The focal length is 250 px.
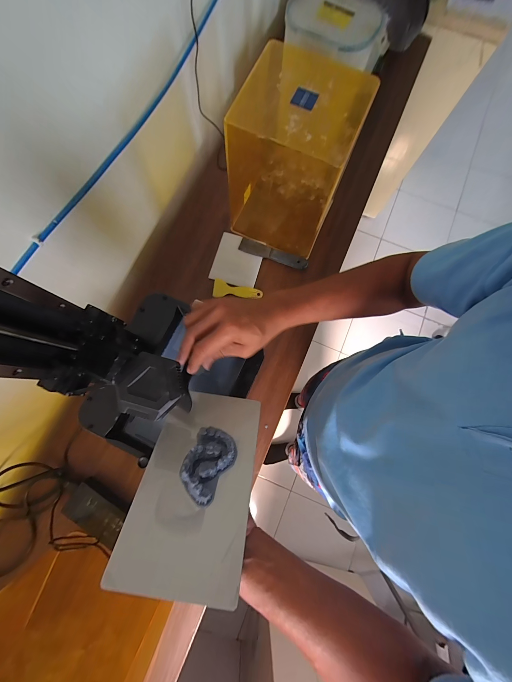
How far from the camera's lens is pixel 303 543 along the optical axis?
4.066 feet

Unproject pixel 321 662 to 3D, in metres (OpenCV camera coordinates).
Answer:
(0.068, 0.332, 0.262)

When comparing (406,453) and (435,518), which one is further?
(406,453)

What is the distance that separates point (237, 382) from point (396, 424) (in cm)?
28.6

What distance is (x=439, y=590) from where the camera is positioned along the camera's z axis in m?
0.183

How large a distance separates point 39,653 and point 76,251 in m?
0.588

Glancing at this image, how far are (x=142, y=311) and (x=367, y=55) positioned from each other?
674 millimetres

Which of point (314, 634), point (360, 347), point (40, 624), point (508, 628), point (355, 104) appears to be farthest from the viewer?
point (360, 347)

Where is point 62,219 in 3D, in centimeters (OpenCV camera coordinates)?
(-32.6, -20.4, 42.6)

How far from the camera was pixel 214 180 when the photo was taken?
72.1 centimetres

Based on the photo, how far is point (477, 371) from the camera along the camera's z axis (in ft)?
0.703

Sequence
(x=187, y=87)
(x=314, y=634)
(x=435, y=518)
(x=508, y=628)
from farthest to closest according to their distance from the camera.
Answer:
(x=187, y=87) > (x=314, y=634) > (x=435, y=518) > (x=508, y=628)

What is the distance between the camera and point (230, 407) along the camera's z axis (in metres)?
0.401

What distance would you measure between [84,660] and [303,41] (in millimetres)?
1033

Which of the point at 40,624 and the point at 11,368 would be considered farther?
the point at 40,624

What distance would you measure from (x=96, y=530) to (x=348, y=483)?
521 mm

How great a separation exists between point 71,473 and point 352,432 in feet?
1.926

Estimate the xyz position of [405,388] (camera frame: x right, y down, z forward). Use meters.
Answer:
(0.167, 0.053, 0.283)

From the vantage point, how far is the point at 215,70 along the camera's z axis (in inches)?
23.23

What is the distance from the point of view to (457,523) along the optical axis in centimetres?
18.6

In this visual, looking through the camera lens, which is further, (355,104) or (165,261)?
(165,261)

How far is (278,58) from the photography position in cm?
44.9

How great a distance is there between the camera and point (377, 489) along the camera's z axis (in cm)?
27.7
